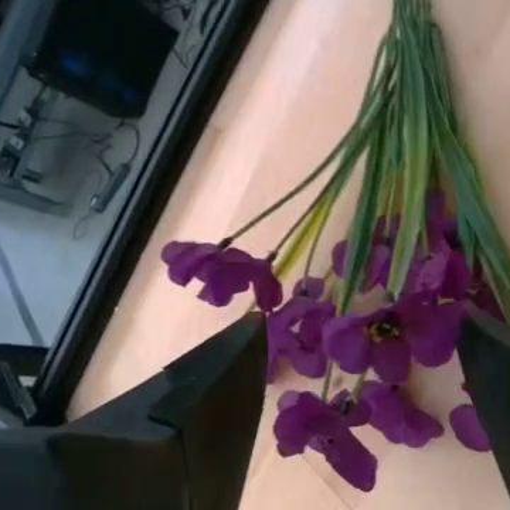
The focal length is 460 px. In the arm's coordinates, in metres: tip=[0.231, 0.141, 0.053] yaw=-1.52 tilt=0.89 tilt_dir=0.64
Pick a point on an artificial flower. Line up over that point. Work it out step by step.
Artificial flower: at (410, 427)
Where the gripper would land: (428, 358)
Gap right in the picture ~ -0.016 m
Gap up in the picture ~ -0.019 m
Picture right, in the arm's axes = (cos(yaw), sin(yaw)) = (cos(-1.52), sin(-1.52)) = (0.051, -0.999)
Picture up, in the arm's axes = (-sin(yaw), cos(yaw)) = (0.999, 0.051)
Move = gap right * picture right + gap up * picture up = -0.016 * (0.051, -0.999) + (-0.019) * (0.999, 0.051) = (-0.020, 0.015) m
Goal = tip + move = (0.231, 0.141) + (-0.020, 0.015) = (0.211, 0.156) m
Distance to move = sqrt((-0.020)**2 + 0.015**2) = 0.025 m
Already lined up (within 0.02 m)? 0.025 >= 0.02, so no
